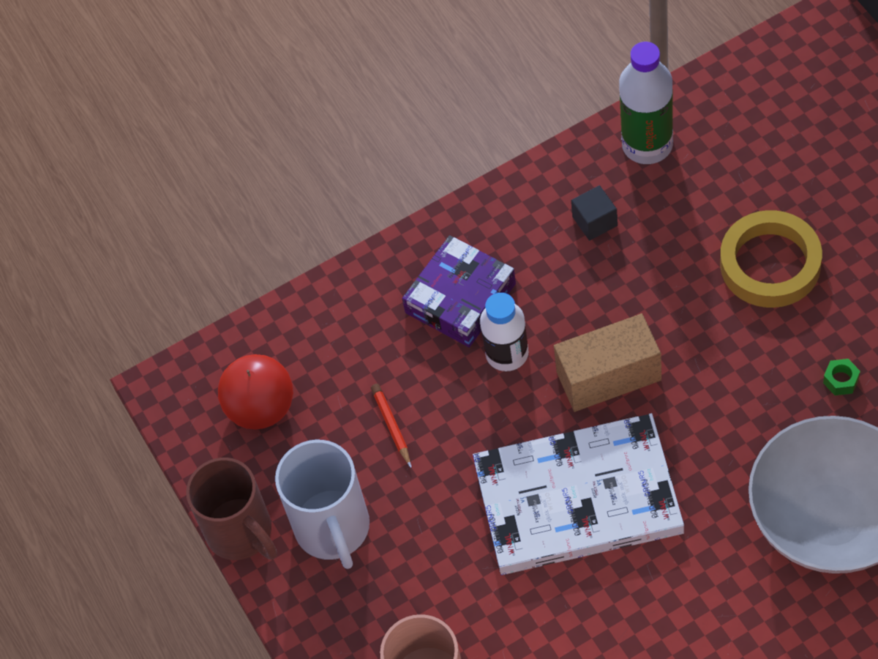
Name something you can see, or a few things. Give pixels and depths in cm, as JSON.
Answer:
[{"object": "bowl", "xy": [820, 493], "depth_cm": 217.4}, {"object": "box", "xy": [608, 362], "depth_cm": 220.7}]

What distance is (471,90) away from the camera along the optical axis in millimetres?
3570

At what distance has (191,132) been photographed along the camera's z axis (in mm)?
3584

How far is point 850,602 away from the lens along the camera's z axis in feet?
6.949

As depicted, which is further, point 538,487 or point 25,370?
point 25,370

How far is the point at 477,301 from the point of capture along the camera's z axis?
2.289m

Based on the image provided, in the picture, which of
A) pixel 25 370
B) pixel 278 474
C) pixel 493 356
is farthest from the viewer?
pixel 25 370

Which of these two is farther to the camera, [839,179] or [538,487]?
[839,179]

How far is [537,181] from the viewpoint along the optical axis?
239.6 cm

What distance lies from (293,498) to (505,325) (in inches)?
10.93

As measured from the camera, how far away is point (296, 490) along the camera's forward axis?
7.187 feet

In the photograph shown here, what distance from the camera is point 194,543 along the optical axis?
3.214m

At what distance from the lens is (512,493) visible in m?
2.189

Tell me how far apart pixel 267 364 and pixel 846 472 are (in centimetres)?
60.0

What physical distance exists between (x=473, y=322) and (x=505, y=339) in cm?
6.5

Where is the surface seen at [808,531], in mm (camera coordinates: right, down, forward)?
(368, 201, 2155)

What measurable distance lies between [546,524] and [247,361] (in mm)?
354

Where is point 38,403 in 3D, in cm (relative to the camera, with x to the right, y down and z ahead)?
(-62.1, 11.5, 335.8)
